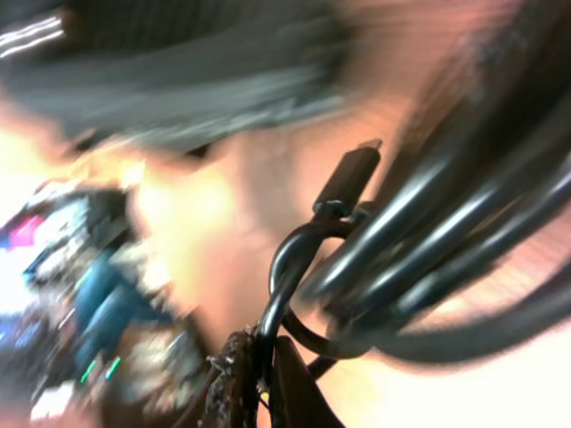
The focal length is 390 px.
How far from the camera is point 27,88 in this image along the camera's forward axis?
0.078m

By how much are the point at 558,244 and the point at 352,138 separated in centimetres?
14.2

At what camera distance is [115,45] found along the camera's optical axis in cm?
7.2

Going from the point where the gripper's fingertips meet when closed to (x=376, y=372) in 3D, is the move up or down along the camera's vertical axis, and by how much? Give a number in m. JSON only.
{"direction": "down", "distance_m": 0.074}

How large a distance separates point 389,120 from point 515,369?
0.153 meters

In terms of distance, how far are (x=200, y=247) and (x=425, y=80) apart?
391 mm

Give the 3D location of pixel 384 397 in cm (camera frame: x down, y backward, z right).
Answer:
(12.2, -25.8, 6.6)

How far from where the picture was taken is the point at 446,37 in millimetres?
212

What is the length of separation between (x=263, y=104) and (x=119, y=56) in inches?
1.29

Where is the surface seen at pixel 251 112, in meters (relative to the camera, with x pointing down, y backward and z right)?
(-0.016, -0.062, -0.006)

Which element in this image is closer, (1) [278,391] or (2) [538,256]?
(1) [278,391]

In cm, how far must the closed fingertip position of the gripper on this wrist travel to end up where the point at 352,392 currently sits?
22.0

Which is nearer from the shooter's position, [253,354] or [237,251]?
[253,354]

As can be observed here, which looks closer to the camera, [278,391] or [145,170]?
[278,391]

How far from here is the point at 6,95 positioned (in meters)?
0.080

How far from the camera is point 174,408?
0.418 meters

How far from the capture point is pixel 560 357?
17.3 cm

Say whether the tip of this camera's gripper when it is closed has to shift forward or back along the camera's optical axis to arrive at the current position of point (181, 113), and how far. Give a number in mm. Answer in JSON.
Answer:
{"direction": "back", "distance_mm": 27}

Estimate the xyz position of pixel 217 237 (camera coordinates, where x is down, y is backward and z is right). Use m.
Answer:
(0.029, -0.482, -0.086)

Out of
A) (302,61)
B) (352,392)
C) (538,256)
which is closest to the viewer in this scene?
(302,61)

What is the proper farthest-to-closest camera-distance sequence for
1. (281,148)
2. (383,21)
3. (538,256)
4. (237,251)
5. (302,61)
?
(237,251), (281,148), (383,21), (538,256), (302,61)

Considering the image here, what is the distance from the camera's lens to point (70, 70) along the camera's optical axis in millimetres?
75

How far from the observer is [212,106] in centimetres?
6.2

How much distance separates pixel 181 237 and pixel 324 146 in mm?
368

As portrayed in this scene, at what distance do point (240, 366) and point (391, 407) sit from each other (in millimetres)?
219

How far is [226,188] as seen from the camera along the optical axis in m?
0.457

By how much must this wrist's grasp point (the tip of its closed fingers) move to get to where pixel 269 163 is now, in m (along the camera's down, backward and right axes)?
(-0.083, -0.278, -0.012)
